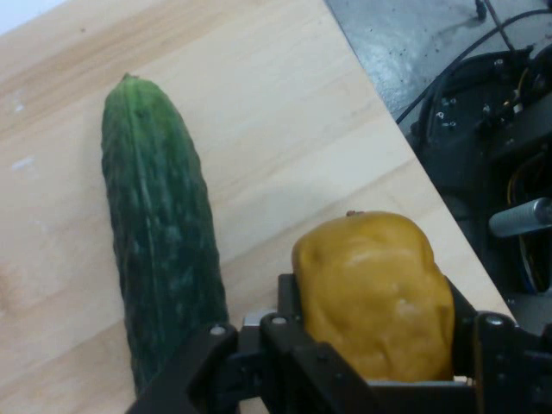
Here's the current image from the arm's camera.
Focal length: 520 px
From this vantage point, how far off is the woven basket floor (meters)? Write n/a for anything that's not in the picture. n/a
